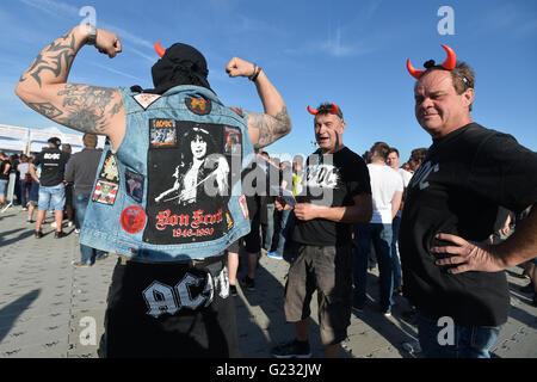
How long would the man in black t-shirt near (325, 235) be if I held it up to a ruler?
Options: 0.85 m | 1.51 m | 0.27 m | 0.48 m

1.51 m

How long would the man with grey hair near (84, 190) be if I held it up to a ruler?
Options: 3.05 m | 1.52 m

1.52 m

I'm curious how wide the black shorts near (170, 312) is.
Options: 0.22 m | 0.46 m | 0.10 m

0.46 m

From the camera, how far is the black shoe near (292, 350)?
Options: 1.08 m | 2.02 m

2.02 m

Does the black shoe near (292, 350) fit in 0.073 m of space side to side?
Options: No | Yes

No

Compared to 0.3 m, is the denim vest wider?
Options: Yes | No

Yes

